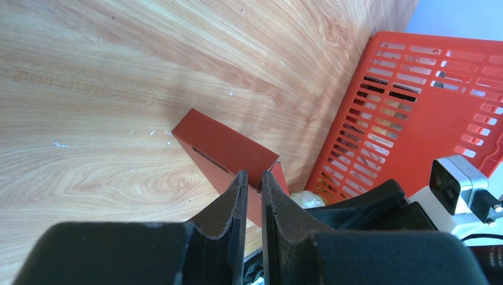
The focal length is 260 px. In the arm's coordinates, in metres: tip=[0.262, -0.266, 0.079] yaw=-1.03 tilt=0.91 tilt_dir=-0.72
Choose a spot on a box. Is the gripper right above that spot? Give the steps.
Box: pixel (228, 151)
Going straight down, the gripper lands at: (220, 155)
Error right in the image ≈ 0.003 m
Error up in the image ≈ 0.003 m
Image right, in the arm's axes = (cos(yaw), sin(yaw)) = (cos(-1.03), sin(-1.03)) = (0.515, -0.857)
Image up, in the arm's axes = (-sin(yaw), cos(yaw)) = (0.857, 0.515)
Move = error right · image right + error up · image up = 0.003 · (0.515, -0.857) + 0.003 · (0.857, 0.515) = (0.004, -0.001) m
Goal = tip + move = (0.262, -0.266) + (0.004, -0.001) = (0.266, -0.267) m
Distance to move = √(0.004² + (-0.001)²) = 0.004 m
Lined up (within 0.02 m)? 0.004 < 0.02, so yes
